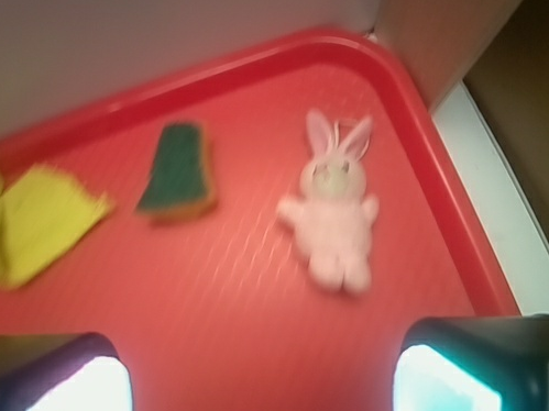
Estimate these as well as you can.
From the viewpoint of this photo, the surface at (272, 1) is twenty-two centimetres away.
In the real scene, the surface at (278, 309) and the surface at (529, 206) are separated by seventeen centimetres, point to point.
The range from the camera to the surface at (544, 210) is twenty-two centimetres.
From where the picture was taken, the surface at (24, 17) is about seventeen centimetres away.
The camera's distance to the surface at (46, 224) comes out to twenty-two centimetres.
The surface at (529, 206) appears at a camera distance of twenty-three centimetres.
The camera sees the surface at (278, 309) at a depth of twenty-one centimetres.
